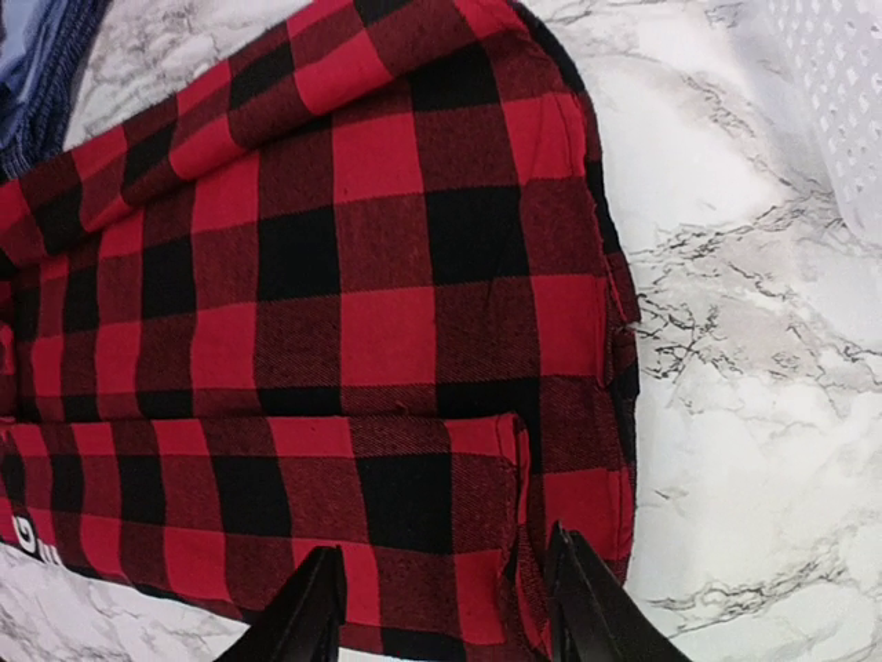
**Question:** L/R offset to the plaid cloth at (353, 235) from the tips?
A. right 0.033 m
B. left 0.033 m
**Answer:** B. left 0.033 m

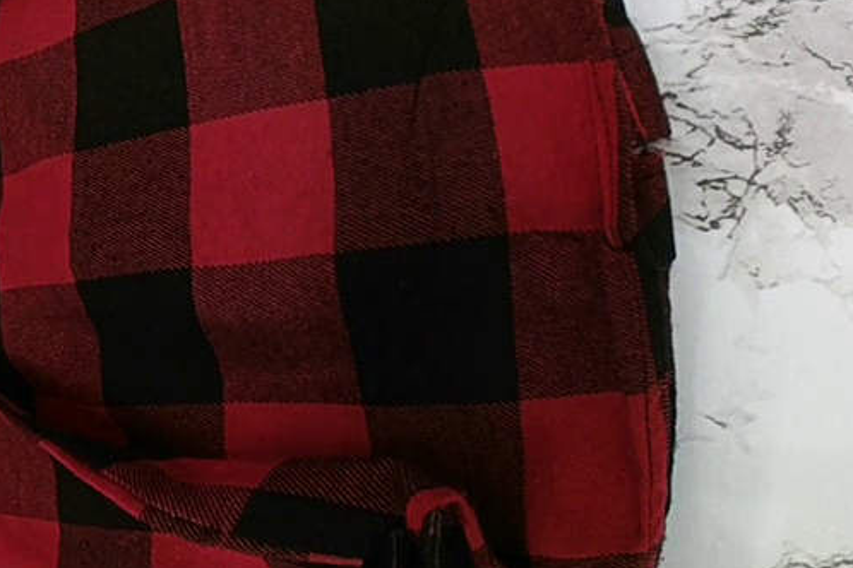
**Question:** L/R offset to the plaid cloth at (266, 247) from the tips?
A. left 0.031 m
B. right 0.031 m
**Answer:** A. left 0.031 m

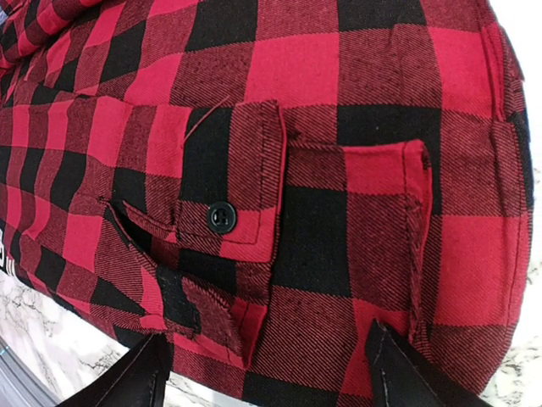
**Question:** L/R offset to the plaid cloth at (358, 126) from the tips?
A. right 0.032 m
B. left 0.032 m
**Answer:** A. right 0.032 m

